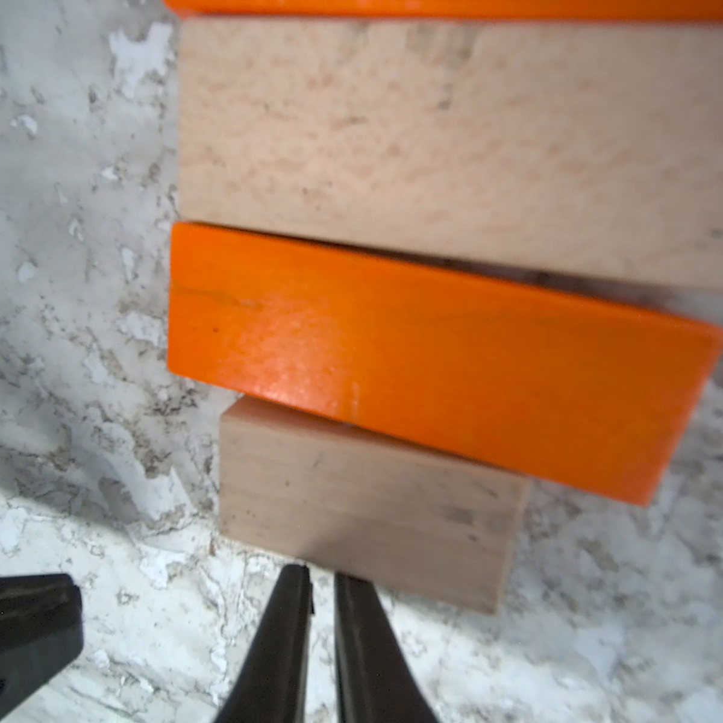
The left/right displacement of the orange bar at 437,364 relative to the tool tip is 0.020 metres to the right.
